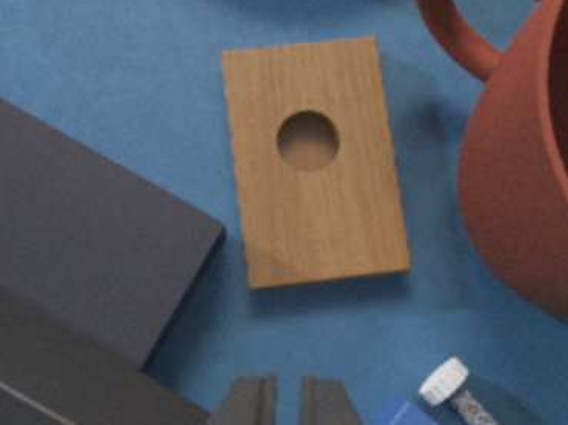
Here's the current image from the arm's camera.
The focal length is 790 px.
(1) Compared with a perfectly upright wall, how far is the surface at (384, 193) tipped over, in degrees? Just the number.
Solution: 90
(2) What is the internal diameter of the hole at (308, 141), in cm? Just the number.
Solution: 1.9
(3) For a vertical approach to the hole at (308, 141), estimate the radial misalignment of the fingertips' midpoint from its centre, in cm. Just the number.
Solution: 7.1
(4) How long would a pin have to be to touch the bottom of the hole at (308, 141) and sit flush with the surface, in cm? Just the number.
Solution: 0.9
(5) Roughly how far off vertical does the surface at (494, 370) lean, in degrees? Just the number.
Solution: 90
